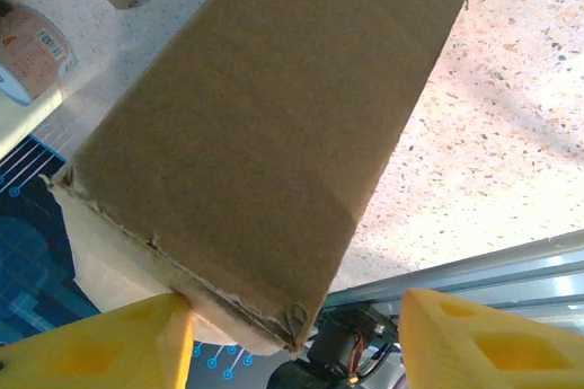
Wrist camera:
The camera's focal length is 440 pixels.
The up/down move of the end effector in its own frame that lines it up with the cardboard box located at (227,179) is 3.1 cm up.
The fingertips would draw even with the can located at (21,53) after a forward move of 31.9 cm.
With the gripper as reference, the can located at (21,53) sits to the left.
